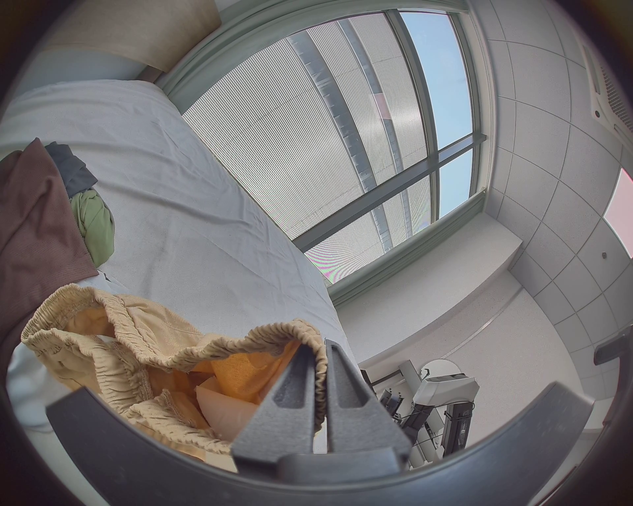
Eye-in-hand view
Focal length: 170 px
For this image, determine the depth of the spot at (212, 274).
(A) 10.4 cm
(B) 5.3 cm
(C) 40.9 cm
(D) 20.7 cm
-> C
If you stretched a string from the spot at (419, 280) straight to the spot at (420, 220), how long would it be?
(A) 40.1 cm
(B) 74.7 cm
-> B
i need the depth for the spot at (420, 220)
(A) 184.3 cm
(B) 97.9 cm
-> A
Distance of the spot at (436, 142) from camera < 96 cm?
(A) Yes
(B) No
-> B
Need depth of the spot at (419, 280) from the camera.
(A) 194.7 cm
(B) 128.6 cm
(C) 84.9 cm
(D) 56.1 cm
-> A
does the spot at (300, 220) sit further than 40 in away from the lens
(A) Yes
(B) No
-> A
